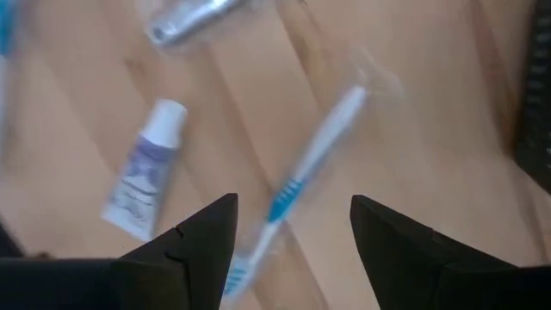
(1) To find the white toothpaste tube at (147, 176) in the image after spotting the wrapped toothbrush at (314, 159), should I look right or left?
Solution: left
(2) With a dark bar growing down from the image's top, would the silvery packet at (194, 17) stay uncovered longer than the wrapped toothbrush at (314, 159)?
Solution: no
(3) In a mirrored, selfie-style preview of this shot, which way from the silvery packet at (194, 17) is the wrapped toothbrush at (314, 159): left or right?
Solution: left
